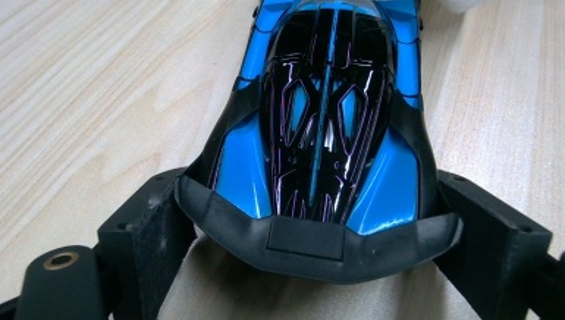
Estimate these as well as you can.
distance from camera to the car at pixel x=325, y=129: 8.1 cm
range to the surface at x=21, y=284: 10.3 cm
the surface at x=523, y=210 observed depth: 10.8 cm
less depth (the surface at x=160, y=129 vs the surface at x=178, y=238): the surface at x=178, y=238
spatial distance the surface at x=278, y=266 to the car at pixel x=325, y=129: 3.6 cm
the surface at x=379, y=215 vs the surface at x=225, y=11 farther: the surface at x=225, y=11
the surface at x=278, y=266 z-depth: 6.4 cm
